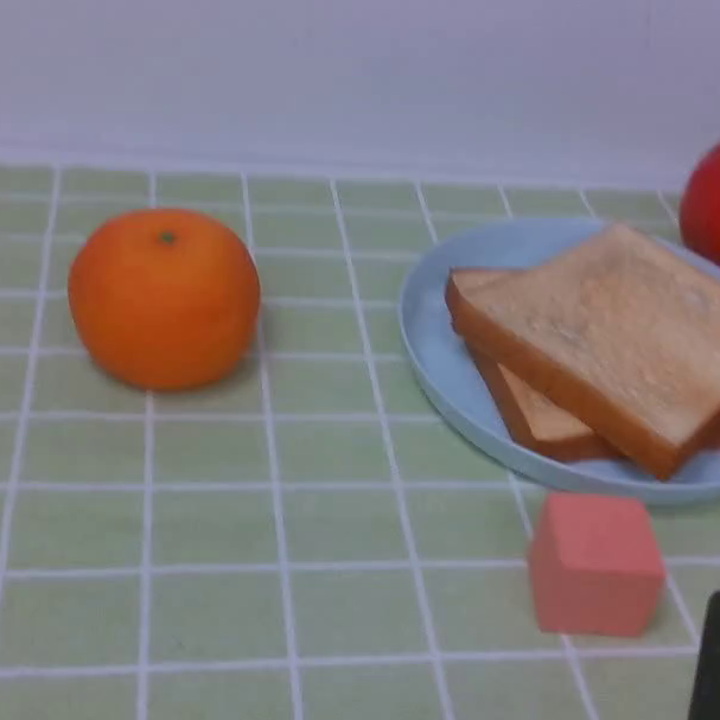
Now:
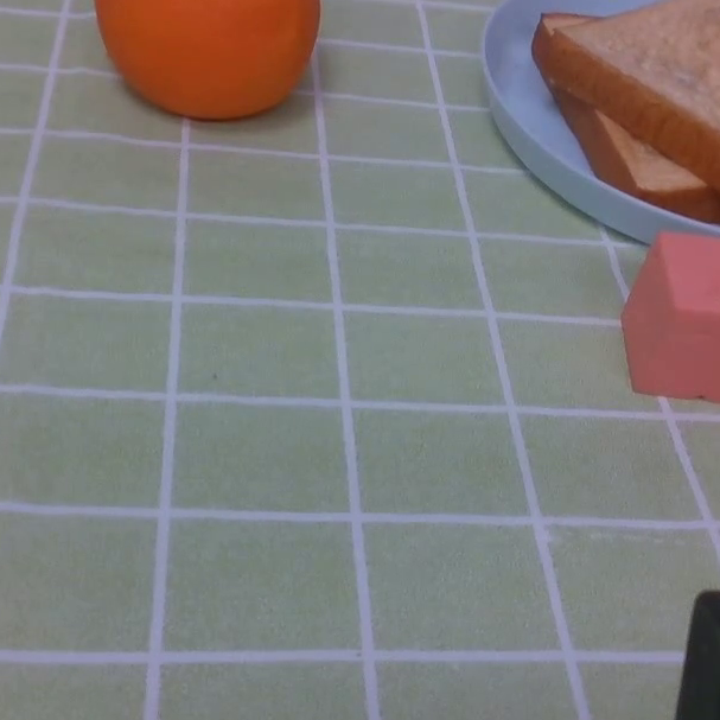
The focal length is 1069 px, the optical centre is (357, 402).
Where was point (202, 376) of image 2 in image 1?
[169, 645]
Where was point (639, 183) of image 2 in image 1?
[535, 433]
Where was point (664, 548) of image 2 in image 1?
out of view
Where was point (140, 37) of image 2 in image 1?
[109, 334]
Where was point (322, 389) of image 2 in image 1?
[272, 649]
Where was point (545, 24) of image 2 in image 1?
[453, 280]
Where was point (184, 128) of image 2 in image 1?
[148, 399]
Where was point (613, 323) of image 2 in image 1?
[521, 563]
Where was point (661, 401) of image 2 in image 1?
[563, 638]
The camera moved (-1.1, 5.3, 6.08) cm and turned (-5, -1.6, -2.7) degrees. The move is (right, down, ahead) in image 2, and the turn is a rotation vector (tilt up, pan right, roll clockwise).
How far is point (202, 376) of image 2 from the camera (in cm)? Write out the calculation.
Match in image 1: (169, 645)
Lens distortion: small
With the camera's turn undone = (169, 645) rotated by (5, 1.6, 2.7) degrees = (193, 540)
Parallax in y = 540 - 376 = 164 px
Pixels from centre = 540 - 402 = 138 px
Depth = (focal length · move down - pixels from centre · move ahead) / parallax = (1069 · 5.3 - 138 · 6.08) / 164 = (5665.7 - 839.04) / 164 = 4826.66 / 164 = 29.4 cm
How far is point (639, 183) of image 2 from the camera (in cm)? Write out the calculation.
Match in image 1: (535, 433)
Lens distortion: small
With the camera's turn undone = (535, 433) rotated by (5, 1.6, 2.7) degrees = (567, 349)
Parallax in y = 349 - 183 = 166 px
Pixels from centre = 349 - 402 = -53 px
Depth = (focal length · move down - pixels from centre · move ahead) / parallax = (1069 · 5.3 - (-53) · 6.08) / 166 = (5665.7 - (-322.24)) / 166 = 5987.94 / 166 = 36.1 cm
